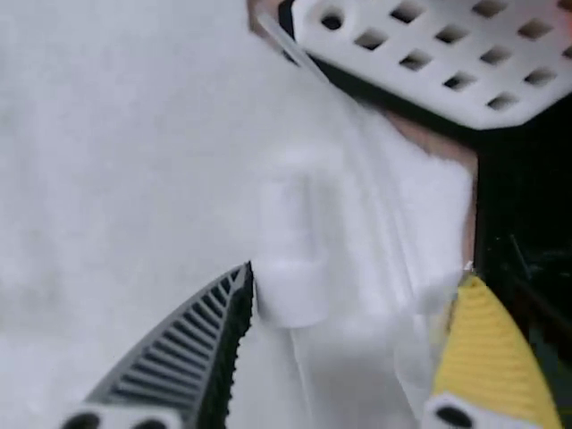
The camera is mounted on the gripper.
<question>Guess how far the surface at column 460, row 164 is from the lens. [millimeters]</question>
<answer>119 mm.</answer>
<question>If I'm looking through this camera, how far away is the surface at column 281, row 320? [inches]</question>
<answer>5.1 in.</answer>
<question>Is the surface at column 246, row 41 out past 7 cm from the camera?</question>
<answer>Yep.</answer>
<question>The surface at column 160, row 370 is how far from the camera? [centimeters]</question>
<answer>8.6 cm.</answer>
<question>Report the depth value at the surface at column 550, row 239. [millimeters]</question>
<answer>120 mm.</answer>
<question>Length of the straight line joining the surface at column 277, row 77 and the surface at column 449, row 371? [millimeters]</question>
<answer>87 mm.</answer>
